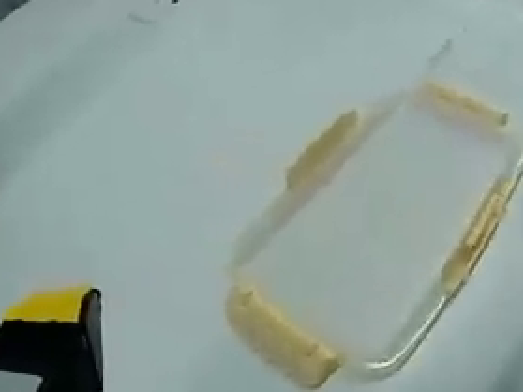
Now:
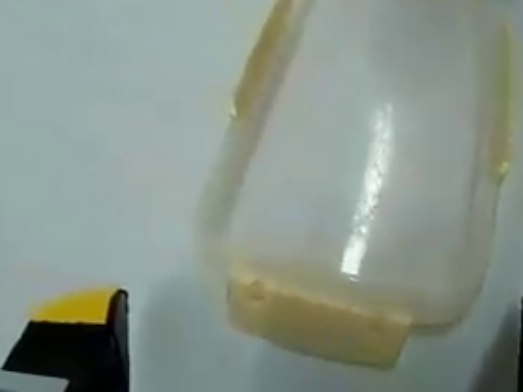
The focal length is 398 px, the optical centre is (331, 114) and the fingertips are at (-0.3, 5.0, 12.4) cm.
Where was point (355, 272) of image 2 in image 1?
[319, 315]
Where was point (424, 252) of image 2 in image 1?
[374, 320]
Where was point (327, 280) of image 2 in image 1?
[298, 313]
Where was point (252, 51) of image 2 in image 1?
[311, 144]
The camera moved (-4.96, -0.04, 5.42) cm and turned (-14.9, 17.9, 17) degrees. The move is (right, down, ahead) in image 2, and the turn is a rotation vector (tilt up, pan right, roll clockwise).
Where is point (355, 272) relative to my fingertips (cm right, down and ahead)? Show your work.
Match in image 1: (319, 315)
Lens distortion: large, but it has little effect on this depth
Without the rotation = (319, 315) rotated by (14.9, -17.9, -17) degrees = (240, 216)
Shift in x = 240 - 355 = -115 px
Pixels from centre = 240 - 331 = -91 px
Depth = (focal length · move right - pixels from centre · move ahead) / shift = (398 · (-4.96) - (-91) · 5.42) / (-115) = (-1974.08 - (-493.22)) / (-115) = -1480.86 / (-115) = 12.9 cm
Right of the camera ≈ 0.8 cm
Down from the camera ≈ 5.5 cm
From the fingertips = (right, down, depth) - fingertips = (0.8, 5.5, 12.9) - (-0.3, 5.0, 12.4) = (1.1, 0.5, 0.5) cm
Would the fingertips close on that exact spot? yes
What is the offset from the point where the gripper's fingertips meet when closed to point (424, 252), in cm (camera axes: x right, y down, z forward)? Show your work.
Match in image 1: (374, 320)
Lens distortion: large, but it has little effect on this depth
Without the rotation = (374, 320) rotated by (14.9, -17.9, -17) degrees = (290, 201)
Shift in x = 290 - 424 = -134 px
Pixels from centre = 290 - 331 = -41 px
Depth = (focal length · move right - pixels from centre · move ahead) / shift = (398 · (-4.96) - (-41) · 5.42) / (-134) = (-1974.08 - (-222.22)) / (-134) = -1751.86 / (-134) = 13.1 cm
Right of the camera ≈ 3.3 cm
Down from the camera ≈ 4.8 cm
From the fingertips = (right, down, depth) - fingertips = (3.3, 4.8, 13.1) - (-0.3, 5.0, 12.4) = (3.6, -0.2, 0.7) cm
Would the fingertips close on that exact spot? maybe
